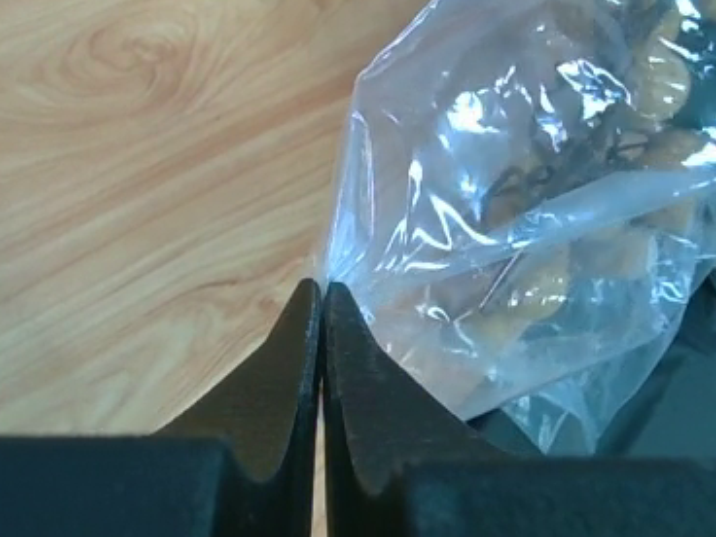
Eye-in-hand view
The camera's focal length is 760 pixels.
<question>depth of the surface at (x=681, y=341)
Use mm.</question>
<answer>Somewhere near 384 millimeters.</answer>
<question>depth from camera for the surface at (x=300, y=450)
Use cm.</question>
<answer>Approximately 7.4 centimeters.</answer>
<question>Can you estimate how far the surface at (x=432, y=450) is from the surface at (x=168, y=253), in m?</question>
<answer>About 0.165 meters.</answer>
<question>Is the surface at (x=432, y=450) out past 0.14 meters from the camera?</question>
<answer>Nope</answer>
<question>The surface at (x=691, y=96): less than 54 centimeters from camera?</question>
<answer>Yep</answer>
